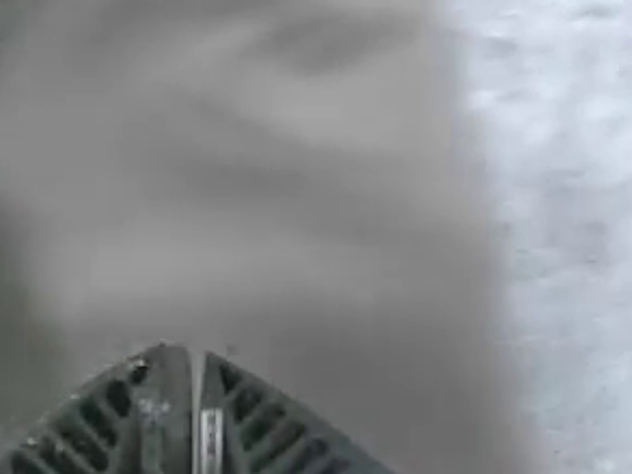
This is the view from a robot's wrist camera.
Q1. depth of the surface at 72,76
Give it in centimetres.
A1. It's about 14.9 centimetres away.

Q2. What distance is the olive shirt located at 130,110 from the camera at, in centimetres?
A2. I'd estimate 15.3 centimetres.

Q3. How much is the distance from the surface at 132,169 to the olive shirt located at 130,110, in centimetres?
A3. It comes to 0.9 centimetres.

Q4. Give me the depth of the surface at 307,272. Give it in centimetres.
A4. Its depth is about 16.5 centimetres.

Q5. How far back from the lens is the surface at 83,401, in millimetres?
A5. 113 millimetres, roughly.

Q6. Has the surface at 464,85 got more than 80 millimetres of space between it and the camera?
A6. Yes.

